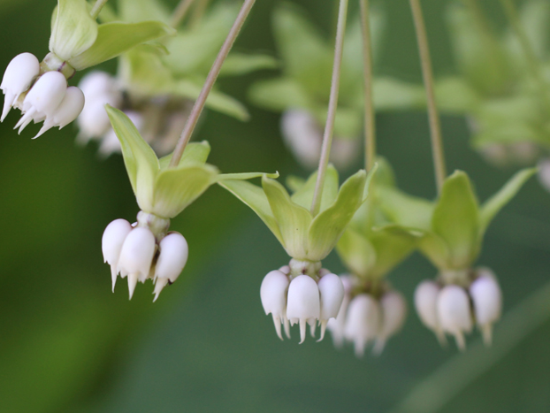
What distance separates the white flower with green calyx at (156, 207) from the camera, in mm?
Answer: That's 96 millimeters.
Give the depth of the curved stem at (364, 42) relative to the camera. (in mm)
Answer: Somewhere near 101 millimeters.
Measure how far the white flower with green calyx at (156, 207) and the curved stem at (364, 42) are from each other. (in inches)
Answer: The distance is about 1.0 inches.
